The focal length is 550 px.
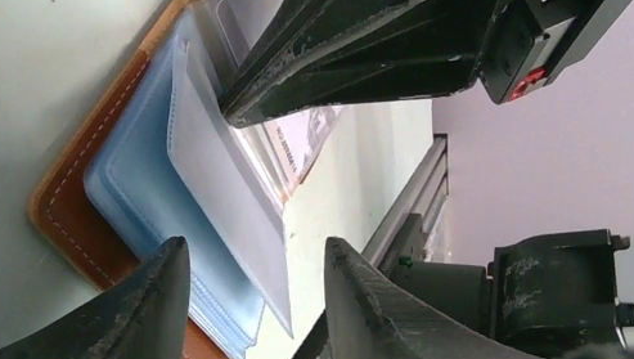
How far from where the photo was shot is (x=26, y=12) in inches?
4.56

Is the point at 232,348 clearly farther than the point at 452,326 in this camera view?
Yes

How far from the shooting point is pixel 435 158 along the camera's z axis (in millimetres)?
619

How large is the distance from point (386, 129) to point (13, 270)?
33.6cm

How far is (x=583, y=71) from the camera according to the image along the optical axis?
24.26 inches

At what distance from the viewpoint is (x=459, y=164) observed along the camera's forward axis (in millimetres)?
692

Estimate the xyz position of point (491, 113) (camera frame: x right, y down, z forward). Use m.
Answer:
(0.199, -0.076, 0.660)

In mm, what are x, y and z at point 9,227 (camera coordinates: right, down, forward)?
(-66, 10, 112)

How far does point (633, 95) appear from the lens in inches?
23.94

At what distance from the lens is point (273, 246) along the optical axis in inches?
7.73

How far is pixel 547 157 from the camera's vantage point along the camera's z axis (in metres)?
0.657

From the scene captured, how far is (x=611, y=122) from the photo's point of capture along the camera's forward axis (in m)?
0.623

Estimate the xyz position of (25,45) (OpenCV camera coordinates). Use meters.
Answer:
(-0.064, -0.029, 0.115)

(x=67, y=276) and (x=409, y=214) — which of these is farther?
(x=409, y=214)

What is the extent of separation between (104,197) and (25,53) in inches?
1.45

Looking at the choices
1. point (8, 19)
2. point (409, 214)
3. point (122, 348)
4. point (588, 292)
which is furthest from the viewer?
point (409, 214)

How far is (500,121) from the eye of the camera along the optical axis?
0.660 meters

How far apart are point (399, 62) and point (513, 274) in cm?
24.0

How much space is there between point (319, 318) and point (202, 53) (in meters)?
0.171

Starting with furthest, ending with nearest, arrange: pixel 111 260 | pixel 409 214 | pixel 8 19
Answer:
pixel 409 214 > pixel 111 260 > pixel 8 19

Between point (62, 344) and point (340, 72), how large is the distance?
12.4 centimetres

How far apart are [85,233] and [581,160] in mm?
625

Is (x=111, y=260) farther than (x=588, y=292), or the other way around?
(x=588, y=292)
